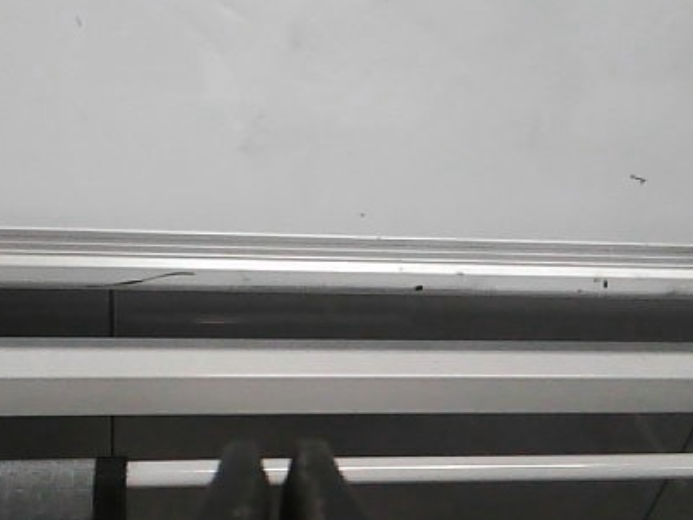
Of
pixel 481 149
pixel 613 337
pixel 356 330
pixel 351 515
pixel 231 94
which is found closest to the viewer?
pixel 351 515

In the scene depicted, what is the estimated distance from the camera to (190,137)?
236mm

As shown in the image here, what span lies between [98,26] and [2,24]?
24 mm

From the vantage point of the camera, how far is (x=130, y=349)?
0.284 m

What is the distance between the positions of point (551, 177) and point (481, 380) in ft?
0.266

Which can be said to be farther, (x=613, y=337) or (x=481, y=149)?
(x=613, y=337)

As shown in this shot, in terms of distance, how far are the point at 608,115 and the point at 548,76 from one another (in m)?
0.024

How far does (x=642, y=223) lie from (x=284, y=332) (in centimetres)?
12.3

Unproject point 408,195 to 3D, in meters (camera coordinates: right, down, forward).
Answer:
(0.019, -0.020, 0.260)

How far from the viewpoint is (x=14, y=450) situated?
0.982ft

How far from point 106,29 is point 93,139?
32mm

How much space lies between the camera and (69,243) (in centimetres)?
24.8

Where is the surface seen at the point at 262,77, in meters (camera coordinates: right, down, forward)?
(-0.023, -0.050, 0.229)

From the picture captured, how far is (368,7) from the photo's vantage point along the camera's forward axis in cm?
22.4

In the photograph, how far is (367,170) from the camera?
0.252 m

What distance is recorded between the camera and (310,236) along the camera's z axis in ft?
0.863

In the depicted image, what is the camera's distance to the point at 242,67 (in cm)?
22.7

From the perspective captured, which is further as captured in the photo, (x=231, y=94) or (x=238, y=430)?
(x=238, y=430)

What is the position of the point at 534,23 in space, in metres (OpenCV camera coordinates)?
(0.051, -0.064, 0.235)

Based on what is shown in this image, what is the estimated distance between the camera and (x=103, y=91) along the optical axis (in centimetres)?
22.3

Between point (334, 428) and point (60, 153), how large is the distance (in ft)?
0.492

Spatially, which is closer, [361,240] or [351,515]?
[351,515]

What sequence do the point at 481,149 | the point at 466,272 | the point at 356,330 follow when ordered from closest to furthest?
1. the point at 481,149
2. the point at 466,272
3. the point at 356,330
